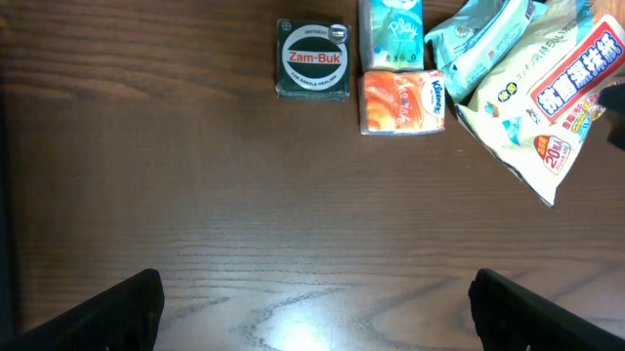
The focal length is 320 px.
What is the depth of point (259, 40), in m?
0.287
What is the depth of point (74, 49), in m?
0.268
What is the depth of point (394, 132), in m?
0.278
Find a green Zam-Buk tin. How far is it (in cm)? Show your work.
Position in the image: (313, 43)
Edges: (312, 98), (314, 22)
Size in the image = √((314 - 312)² + (98 - 22)²) = 76 px
Actual size ≈ 6.5 cm
Distance = focal length × actual size / size in the image = 320 × 6.5 / 76 = 27.4 cm
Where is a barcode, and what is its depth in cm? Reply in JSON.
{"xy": [530, 16], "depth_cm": 27.9}
